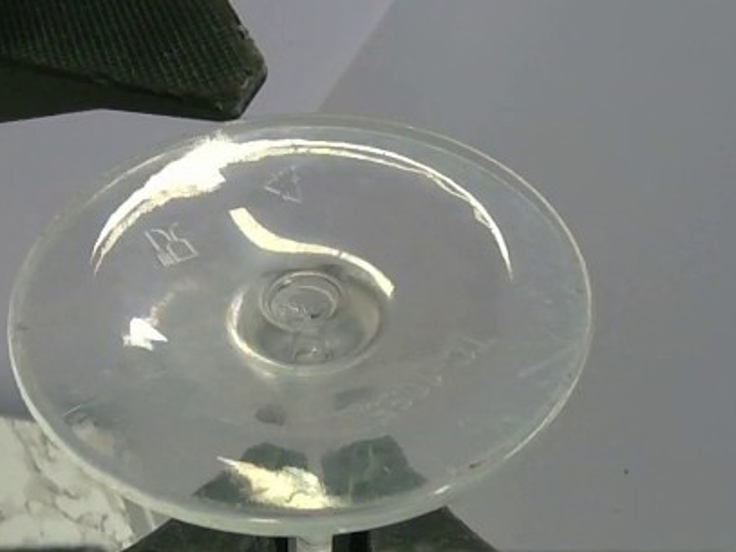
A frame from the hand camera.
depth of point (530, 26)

Maybe 0.722m.

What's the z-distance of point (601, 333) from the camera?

About 0.588m.

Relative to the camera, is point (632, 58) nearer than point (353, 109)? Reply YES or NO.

YES

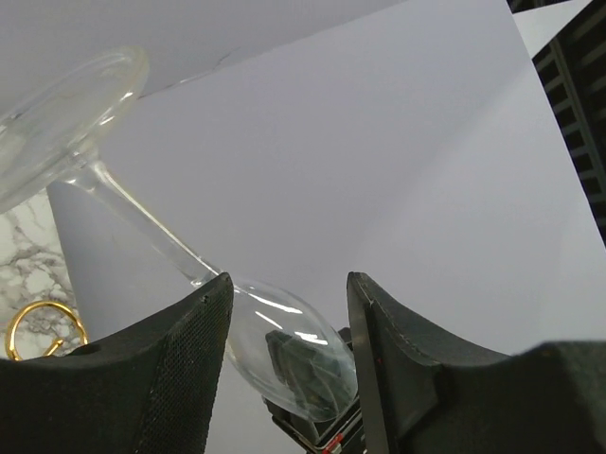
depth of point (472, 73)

Maybe 0.653m.

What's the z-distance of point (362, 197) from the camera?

About 0.682m.

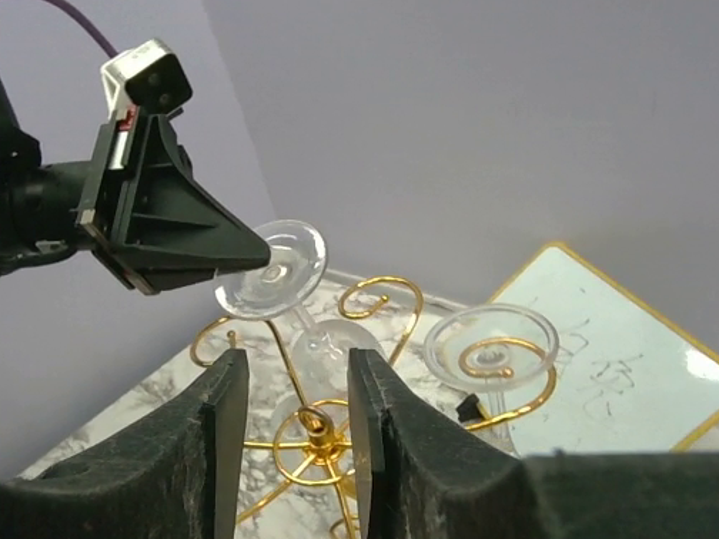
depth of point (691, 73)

Maybe 0.538m.

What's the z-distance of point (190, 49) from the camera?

About 0.884m.

